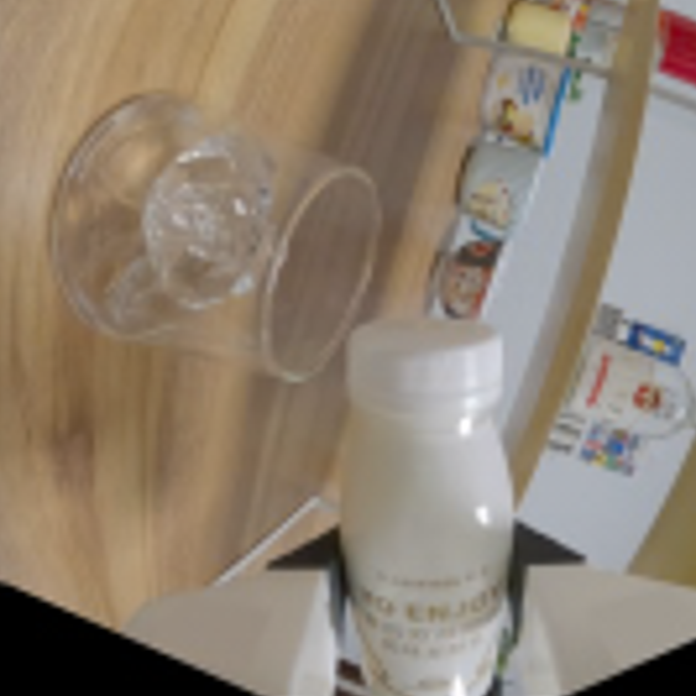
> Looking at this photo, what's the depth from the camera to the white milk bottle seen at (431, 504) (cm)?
9.7 cm
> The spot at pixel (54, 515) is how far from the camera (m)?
0.145 m
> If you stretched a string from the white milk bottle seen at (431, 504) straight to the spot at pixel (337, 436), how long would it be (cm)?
37.2 cm
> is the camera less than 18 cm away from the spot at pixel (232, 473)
No
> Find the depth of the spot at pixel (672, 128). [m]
1.504 m
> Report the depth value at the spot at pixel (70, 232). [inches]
4.4 in
